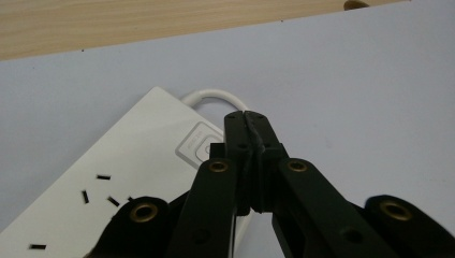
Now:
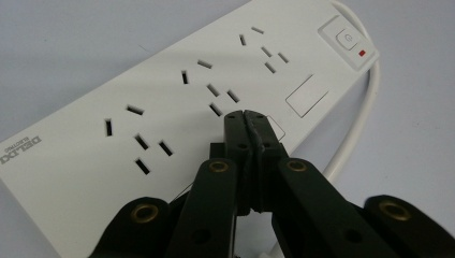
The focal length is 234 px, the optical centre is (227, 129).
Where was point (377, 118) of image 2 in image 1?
hidden
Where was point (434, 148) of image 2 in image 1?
hidden
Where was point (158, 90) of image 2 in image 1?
out of view
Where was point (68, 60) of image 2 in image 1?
out of view
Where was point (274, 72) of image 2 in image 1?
hidden
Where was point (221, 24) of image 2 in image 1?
[61, 184]
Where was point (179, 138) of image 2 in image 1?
out of view
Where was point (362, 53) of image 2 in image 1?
hidden
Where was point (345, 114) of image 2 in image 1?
hidden
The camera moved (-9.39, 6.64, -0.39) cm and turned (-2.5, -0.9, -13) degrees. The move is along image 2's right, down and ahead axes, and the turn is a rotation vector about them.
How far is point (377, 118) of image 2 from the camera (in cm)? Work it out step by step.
In image 1: hidden, so can't triangulate
Estimated depth ≈ 17.7 cm
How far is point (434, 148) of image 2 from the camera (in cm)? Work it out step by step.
In image 1: hidden, so can't triangulate
Estimated depth ≈ 18.2 cm
